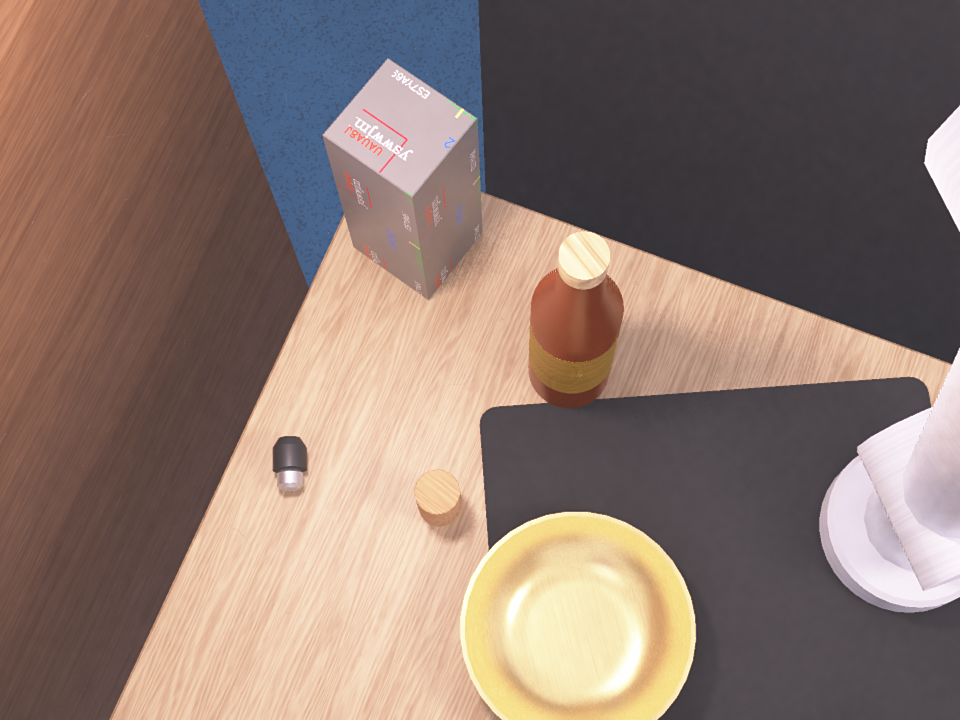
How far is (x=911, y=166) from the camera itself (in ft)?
4.309

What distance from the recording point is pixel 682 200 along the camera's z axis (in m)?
1.566

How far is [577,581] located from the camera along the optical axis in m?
1.029

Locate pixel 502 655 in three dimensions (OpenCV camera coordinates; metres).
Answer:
(0.015, 0.203, 1.009)

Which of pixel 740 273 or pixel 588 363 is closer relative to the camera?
pixel 588 363

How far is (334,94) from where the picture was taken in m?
2.156

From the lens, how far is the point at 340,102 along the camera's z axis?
7.060 ft

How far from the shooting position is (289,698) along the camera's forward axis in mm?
1015

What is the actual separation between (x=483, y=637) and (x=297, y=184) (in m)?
1.225

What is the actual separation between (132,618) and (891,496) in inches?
31.66

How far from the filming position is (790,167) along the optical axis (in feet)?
4.605

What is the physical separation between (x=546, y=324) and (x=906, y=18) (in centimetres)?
41.0

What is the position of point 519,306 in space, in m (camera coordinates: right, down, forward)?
(0.029, -0.040, 1.095)

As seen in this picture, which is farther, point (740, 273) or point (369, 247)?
point (740, 273)

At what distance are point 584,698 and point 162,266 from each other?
467 millimetres

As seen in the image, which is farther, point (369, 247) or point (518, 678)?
point (369, 247)

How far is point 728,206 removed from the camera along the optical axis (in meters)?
1.535
